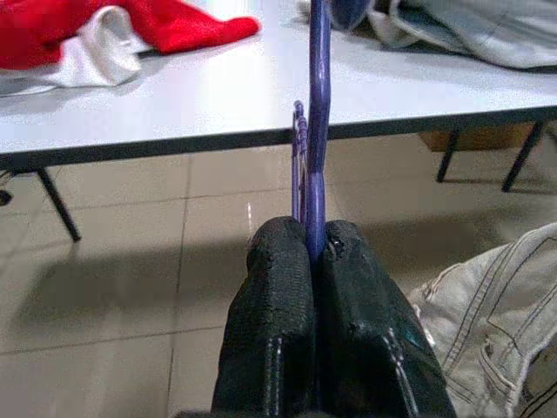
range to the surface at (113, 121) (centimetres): 30
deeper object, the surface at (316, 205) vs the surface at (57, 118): surface at (57, 118)
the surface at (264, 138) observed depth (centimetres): 29
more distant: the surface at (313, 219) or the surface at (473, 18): surface at (473, 18)
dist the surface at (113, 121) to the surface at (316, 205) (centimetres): 27
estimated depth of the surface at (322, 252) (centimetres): 8
